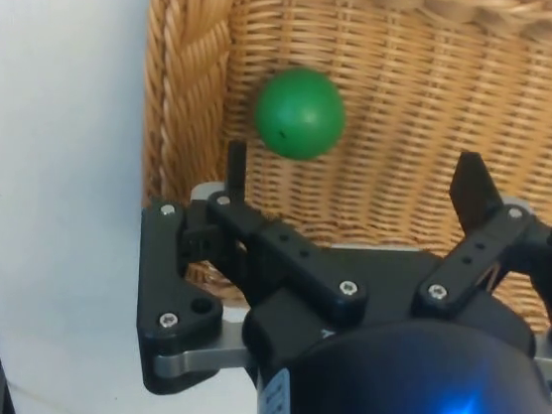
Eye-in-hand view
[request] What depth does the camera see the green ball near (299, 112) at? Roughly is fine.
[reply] about 28 centimetres
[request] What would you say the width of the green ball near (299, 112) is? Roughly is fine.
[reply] about 4 centimetres
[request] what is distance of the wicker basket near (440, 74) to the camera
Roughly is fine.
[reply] about 30 centimetres
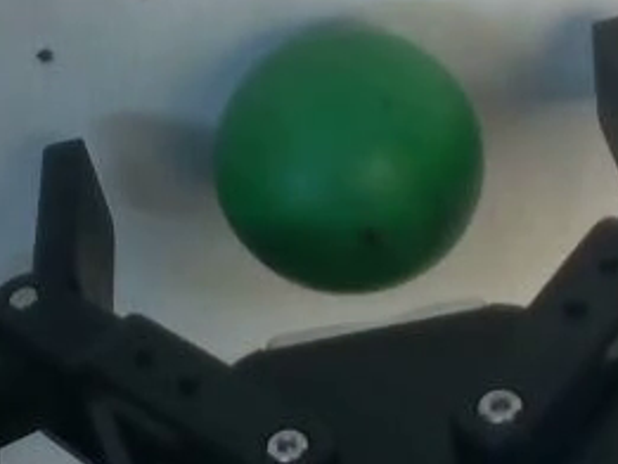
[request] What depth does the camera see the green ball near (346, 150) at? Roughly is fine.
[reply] about 22 centimetres
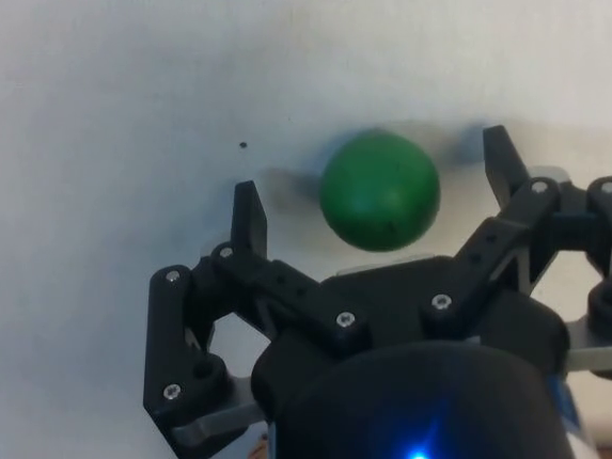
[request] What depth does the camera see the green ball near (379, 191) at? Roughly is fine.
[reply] about 22 centimetres
